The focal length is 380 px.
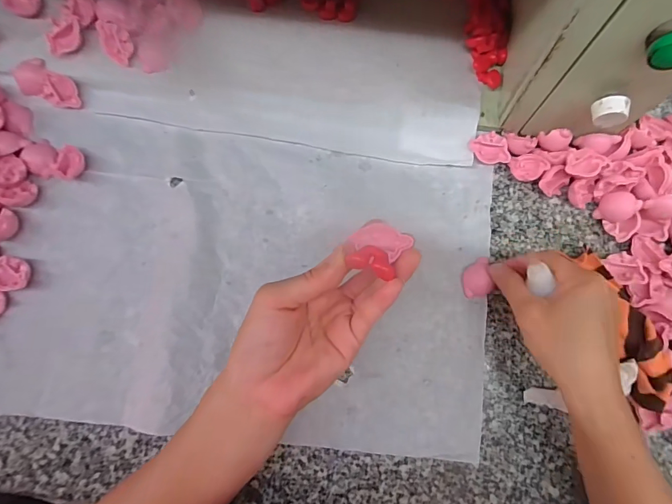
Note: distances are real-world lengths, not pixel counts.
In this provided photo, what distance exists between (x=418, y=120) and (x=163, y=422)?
33.5 centimetres

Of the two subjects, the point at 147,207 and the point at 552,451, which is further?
the point at 147,207

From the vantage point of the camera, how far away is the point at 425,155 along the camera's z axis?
349 millimetres

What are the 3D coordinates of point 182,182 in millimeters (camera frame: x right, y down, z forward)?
(-136, -63, 363)

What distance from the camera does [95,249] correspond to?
36.7cm

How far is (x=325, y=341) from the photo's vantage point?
0.813 feet

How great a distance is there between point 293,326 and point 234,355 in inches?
1.48

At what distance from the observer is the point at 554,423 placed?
308 mm

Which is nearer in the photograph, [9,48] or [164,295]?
[164,295]

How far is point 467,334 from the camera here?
0.327 m

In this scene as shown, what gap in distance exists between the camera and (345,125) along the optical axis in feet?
1.183

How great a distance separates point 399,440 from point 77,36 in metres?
0.461

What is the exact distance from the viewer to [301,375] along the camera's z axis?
22.8 cm

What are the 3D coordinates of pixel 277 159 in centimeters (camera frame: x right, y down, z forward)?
(-5.2, -8.5, 36.2)

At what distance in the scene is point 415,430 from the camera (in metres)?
0.316

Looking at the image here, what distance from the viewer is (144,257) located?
1.186ft

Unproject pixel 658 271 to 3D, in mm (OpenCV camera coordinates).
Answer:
(282, 17, 303)

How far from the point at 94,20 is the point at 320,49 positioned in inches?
8.13

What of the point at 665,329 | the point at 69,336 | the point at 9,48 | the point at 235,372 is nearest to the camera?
the point at 235,372

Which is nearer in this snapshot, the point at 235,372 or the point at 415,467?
the point at 235,372

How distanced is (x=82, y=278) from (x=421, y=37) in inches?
14.91

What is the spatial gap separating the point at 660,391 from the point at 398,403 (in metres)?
0.211

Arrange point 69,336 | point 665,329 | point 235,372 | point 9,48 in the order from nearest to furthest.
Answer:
point 235,372, point 665,329, point 69,336, point 9,48
